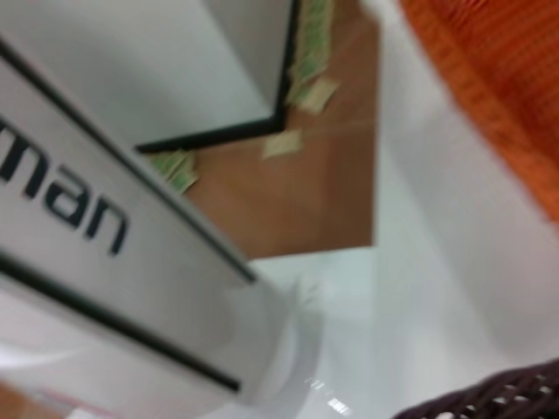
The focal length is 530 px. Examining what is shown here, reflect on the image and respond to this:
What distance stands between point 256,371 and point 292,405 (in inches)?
3.65

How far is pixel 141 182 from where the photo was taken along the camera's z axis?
570 millimetres

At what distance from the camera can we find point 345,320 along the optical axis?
844mm

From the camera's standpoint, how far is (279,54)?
1702mm

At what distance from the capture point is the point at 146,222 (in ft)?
1.871

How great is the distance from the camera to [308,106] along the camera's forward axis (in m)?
1.574

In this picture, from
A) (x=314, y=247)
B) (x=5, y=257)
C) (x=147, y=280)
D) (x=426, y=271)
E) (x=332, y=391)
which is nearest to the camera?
(x=426, y=271)

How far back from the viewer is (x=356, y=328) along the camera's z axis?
0.829 metres

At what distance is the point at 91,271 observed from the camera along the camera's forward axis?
1.651 ft

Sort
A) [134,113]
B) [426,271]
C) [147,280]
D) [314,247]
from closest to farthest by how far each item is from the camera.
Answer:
[426,271]
[147,280]
[314,247]
[134,113]

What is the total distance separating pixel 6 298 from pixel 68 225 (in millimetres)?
79

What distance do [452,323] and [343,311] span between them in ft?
1.868

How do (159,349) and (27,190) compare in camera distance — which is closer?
(27,190)

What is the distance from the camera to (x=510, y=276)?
11.61 inches

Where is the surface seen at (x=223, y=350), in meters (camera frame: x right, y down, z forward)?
(-0.080, 0.180, 0.682)

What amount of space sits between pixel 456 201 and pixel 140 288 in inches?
14.00

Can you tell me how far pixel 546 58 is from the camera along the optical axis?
347mm

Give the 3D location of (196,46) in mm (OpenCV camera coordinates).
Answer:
(-233, -434, 1404)

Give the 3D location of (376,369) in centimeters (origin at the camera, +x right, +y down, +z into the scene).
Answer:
(5.1, 9.0, 30.0)

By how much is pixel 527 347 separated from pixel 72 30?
1.406m

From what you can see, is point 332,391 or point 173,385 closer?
point 173,385

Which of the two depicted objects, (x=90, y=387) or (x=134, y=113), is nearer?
(x=90, y=387)

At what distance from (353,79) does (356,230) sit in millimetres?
511
